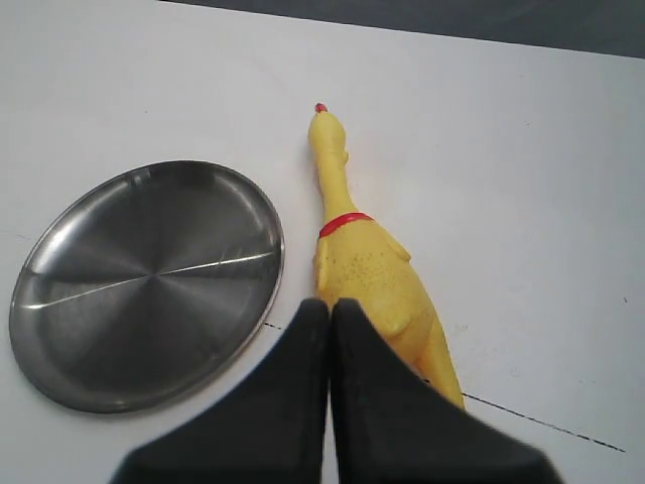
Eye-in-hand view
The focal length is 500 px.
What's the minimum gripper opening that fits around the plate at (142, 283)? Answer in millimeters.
Something like 261 mm.
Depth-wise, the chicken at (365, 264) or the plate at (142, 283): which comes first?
Looks like the chicken.
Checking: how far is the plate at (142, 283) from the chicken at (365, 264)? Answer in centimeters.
Close to 22.9 cm.
